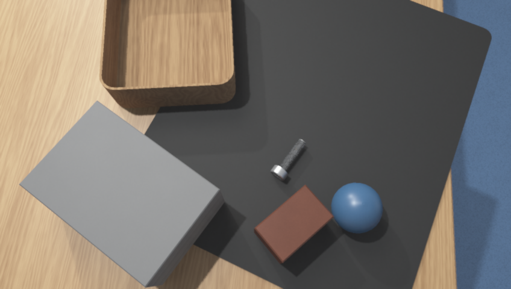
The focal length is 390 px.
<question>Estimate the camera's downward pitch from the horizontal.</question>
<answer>72 degrees</answer>
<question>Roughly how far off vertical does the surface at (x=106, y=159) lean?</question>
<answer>90 degrees</answer>
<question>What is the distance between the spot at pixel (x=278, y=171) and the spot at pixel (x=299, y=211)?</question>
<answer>4.8 centimetres</answer>
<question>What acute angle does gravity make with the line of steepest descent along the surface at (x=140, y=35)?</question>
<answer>90 degrees</answer>
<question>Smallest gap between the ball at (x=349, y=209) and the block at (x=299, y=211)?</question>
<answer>0.4 centimetres</answer>
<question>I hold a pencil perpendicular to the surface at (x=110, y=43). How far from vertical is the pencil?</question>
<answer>90 degrees</answer>
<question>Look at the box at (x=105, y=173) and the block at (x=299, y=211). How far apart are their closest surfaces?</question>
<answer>3.8 centimetres</answer>
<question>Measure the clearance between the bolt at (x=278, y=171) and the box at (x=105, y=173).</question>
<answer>5.0 centimetres</answer>
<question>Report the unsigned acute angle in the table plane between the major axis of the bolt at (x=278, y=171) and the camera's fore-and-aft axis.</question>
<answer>35 degrees</answer>
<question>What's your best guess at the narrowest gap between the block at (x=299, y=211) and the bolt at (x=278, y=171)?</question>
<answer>1.8 centimetres</answer>
